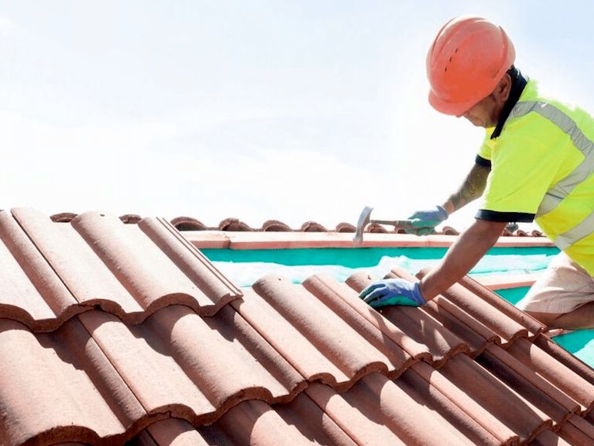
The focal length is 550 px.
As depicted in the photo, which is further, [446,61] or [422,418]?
[446,61]

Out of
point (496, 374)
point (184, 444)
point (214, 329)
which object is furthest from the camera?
point (496, 374)

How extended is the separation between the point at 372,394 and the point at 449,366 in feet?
2.00

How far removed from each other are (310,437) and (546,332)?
238cm

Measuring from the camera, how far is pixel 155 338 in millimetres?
2101

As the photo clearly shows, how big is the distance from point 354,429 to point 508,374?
118cm

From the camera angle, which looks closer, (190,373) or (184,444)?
(184,444)

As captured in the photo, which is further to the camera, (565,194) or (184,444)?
(565,194)

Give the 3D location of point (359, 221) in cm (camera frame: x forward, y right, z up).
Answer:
(382, 44, 1)

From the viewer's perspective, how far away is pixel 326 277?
303cm

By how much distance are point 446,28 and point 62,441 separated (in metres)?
2.48

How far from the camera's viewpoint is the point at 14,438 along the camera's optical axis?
1417 millimetres

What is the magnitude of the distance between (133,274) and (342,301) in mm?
1049

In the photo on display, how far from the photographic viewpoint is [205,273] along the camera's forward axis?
8.40ft

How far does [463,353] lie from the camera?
2.72 metres

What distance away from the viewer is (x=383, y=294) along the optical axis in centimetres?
284

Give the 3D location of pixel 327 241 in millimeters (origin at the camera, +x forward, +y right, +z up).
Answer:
(4392, 248, -145)

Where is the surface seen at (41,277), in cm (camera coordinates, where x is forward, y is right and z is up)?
(216, -97, -21)

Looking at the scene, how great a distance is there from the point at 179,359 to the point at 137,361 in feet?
0.62

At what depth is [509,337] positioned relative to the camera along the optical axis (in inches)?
116

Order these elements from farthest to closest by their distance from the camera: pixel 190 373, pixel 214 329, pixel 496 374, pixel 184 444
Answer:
pixel 496 374 → pixel 214 329 → pixel 190 373 → pixel 184 444

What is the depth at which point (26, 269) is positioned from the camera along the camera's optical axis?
225 centimetres

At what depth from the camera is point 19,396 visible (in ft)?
5.02
